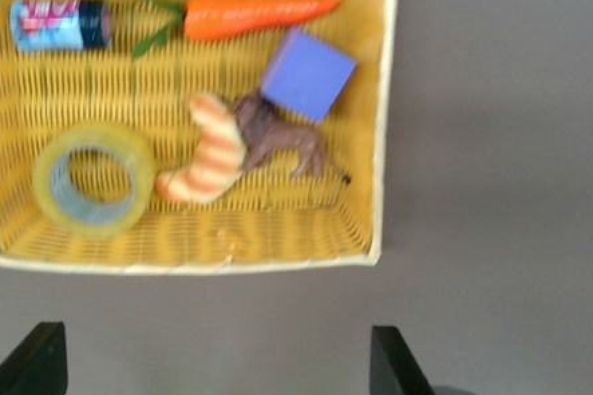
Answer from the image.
1. Between the claim that the croissant toy at (204, 151) is further left than the tape at (93, 178) and the claim that the tape at (93, 178) is further left than the croissant toy at (204, 151), which is correct, the first claim or the second claim? Return JSON.
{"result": "the second claim"}
2. Trimming a strip off just one side edge, which side, right or left, would you crop to cut out the carrot at (257, 12) but keep the tape at (93, 178)? Return JSON.
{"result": "right"}
3. If the photo were read like a map with north at the top, which of the tape at (93, 178) or the carrot at (257, 12) would be further south? Return JSON.
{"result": "the tape"}
